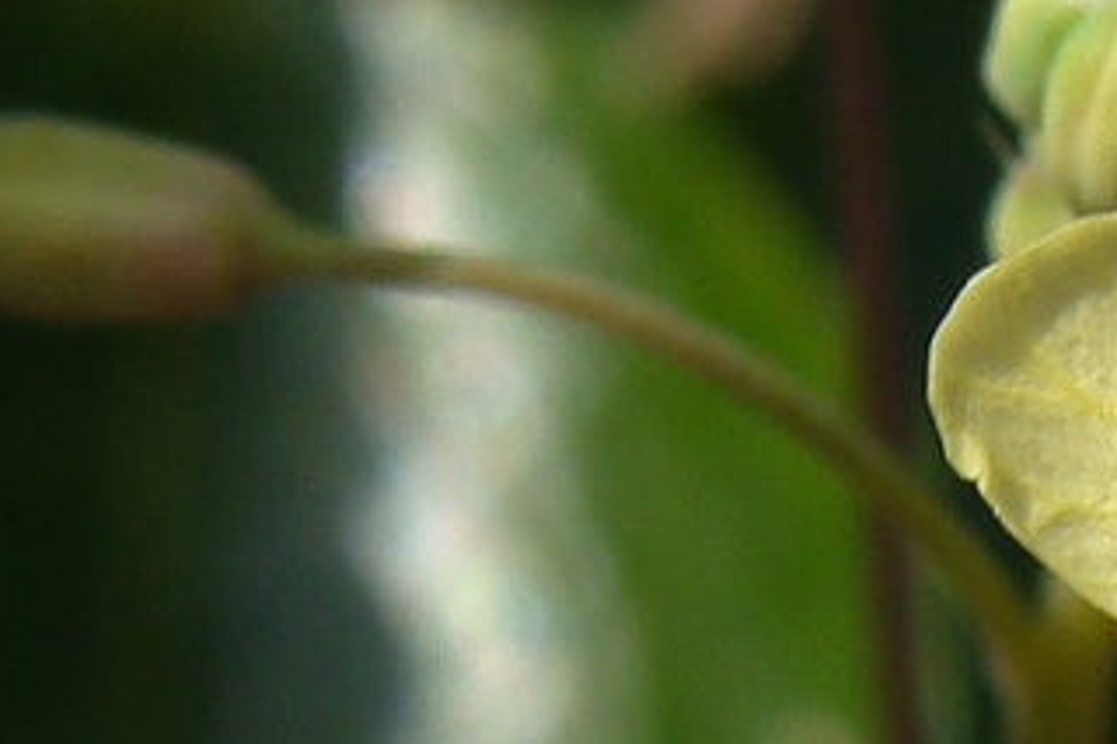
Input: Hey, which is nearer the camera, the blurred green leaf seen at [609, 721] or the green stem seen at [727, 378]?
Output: The green stem.
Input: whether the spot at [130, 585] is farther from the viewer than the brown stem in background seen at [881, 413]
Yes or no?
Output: Yes.
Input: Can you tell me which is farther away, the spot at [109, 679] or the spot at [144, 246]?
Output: The spot at [109, 679].
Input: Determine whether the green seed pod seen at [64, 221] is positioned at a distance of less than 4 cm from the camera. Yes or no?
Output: No.
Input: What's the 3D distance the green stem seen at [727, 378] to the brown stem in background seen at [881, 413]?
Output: About 1 cm.
